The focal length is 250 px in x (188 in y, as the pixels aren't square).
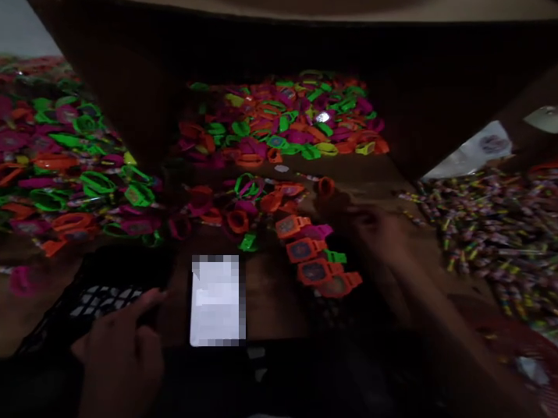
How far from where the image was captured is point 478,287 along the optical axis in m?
0.405

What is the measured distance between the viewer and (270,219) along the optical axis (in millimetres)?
407

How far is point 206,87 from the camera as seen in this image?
1.585ft

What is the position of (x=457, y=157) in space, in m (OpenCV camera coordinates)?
(0.308, -0.119, 0.437)

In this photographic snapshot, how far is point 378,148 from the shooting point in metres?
0.540

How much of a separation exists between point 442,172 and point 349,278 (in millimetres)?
361

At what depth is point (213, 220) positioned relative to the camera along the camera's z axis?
15.06 inches

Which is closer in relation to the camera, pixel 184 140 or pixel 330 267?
pixel 330 267

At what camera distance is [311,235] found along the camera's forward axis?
31.6 centimetres

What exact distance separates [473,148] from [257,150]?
1.277 feet

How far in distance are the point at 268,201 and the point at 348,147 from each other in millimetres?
265

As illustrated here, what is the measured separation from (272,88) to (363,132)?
9.43 inches

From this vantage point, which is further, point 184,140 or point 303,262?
point 184,140

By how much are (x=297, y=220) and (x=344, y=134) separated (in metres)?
0.349

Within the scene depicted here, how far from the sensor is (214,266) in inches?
13.59

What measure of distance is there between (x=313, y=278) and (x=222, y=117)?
0.437m

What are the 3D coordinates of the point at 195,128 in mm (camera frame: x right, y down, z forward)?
(-170, -218, 474)

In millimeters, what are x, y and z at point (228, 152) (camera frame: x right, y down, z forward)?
(-103, -151, 478)

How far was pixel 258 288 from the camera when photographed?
35.7 centimetres

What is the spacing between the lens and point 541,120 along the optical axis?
1.335ft
